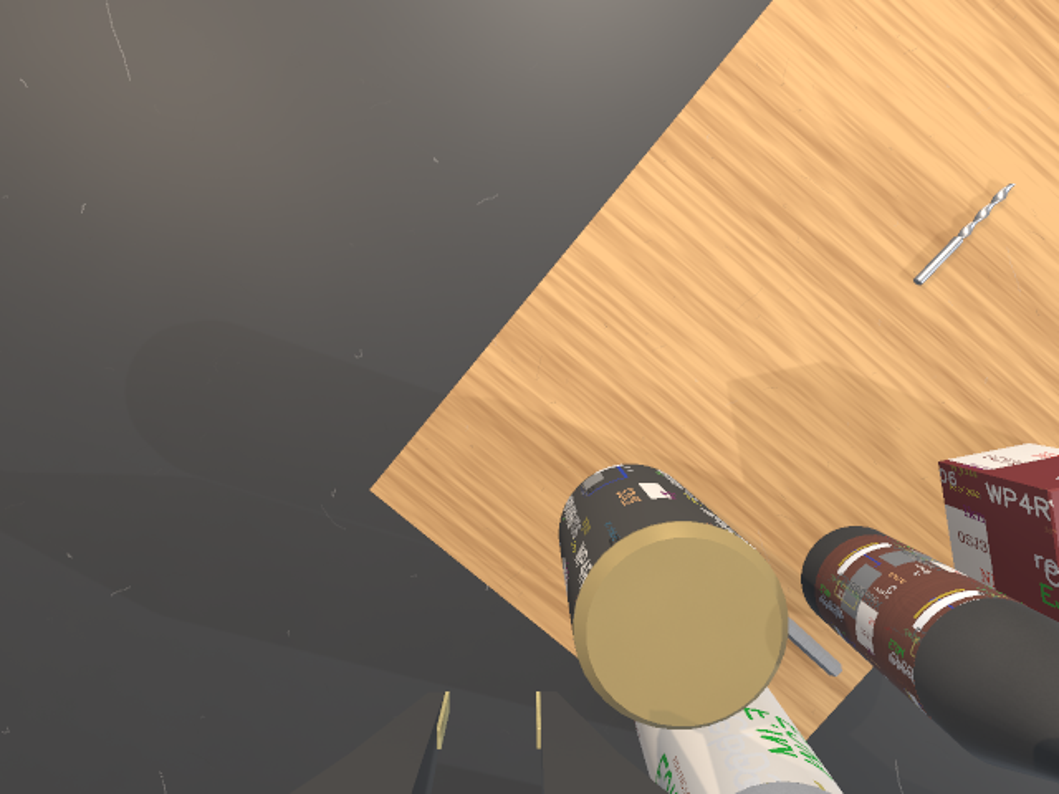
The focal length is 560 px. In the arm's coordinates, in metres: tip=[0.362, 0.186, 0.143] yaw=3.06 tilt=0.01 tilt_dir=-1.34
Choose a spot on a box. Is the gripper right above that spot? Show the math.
Box: pixel (1006, 521)
Where the gripper would land: (512, 524)
Error right in the picture ≈ 0.228 m
Error up in the picture ≈ 0.012 m
Picture right, in the arm's axes = (cos(yaw), sin(yaw)) = (cos(3.06), sin(3.06)) = (-0.997, 0.082)
Picture up, in the arm's axes = (-sin(yaw), cos(yaw)) = (-0.082, -0.997)
Move = error right × picture right + error up × picture up = 0.228 × (-0.997, 0.082) + 0.012 × (-0.082, -0.997) = (-0.228, 0.007) m
New position = tip + move = (0.362, 0.186) + (-0.228, 0.007) = (0.134, 0.193) m
Length of the move = √((-0.228)² + 0.007²) = 0.228 m
Lined up (within 0.02 m)? 0.228 ≥ 0.02, so no
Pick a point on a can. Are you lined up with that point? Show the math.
Can: pixel (667, 601)
Where the gripper would land: (512, 524)
Error right in the picture ≈ 0.056 m
Error up in the picture ≈ 0.007 m, after correcting for the viewing angle (in raw pixels, the point is below the landing spot)
Picture right, in the arm's axes = (cos(yaw), sin(yaw)) = (cos(3.06), sin(3.06)) = (-0.997, 0.082)
Picture up, in the arm's axes = (-sin(yaw), cos(yaw)) = (-0.082, -0.997)
Move = error right × picture right + error up × picture up = 0.056 × (-0.997, 0.082) + 0.007 × (-0.082, -0.997) = (-0.056, -0.002) m
New position = tip + move = (0.362, 0.186) + (-0.056, -0.002) = (0.306, 0.184) m
Length of the move = √((-0.056)² + (-0.002)²) = 0.056 m
Lined up (within 0.02 m)? 0.056 ≥ 0.02, so no
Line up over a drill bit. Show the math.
Drill bit: pixel (960, 237)
Where the gripper would land: (512, 524)
Error right in the picture ≈ 0.227 m
Error up in the picture ≈ 0.147 m
Picture right, in the arm's axes = (cos(yaw), sin(yaw)) = (cos(3.06), sin(3.06)) = (-0.997, 0.082)
Picture up, in the arm's axes = (-sin(yaw), cos(yaw)) = (-0.082, -0.997)
Move = error right × picture right + error up × picture up = 0.227 × (-0.997, 0.082) + 0.147 × (-0.082, -0.997) = (-0.238, -0.128) m
New position = tip + move = (0.362, 0.186) + (-0.238, -0.128) = (0.124, 0.058) m
Length of the move = √((-0.238)² + (-0.128)²) = 0.270 m
Lined up already (within 0.02 m)? 0.270 ≥ 0.02, so no
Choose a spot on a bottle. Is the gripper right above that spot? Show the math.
Bottle: pixel (945, 644)
Where the gripper would land: (512, 524)
Error right in the picture ≈ 0.159 m
Error up in the picture ≈ -0.015 m
Picture right, in the arm's axes = (cos(yaw), sin(yaw)) = (cos(3.06), sin(3.06)) = (-0.997, 0.082)
Picture up, in the arm's axes = (-sin(yaw), cos(yaw)) = (-0.082, -0.997)
Move = error right × picture right + error up × picture up = 0.159 × (-0.997, 0.082) + (-0.015) × (-0.082, -0.997) = (-0.157, 0.028) m
New position = tip + move = (0.362, 0.186) + (-0.157, 0.028) = (0.205, 0.214) m
Length of the move = √((-0.157)² + 0.028²) = 0.159 m
Lined up (within 0.02 m)? 0.159 ≥ 0.02, so no
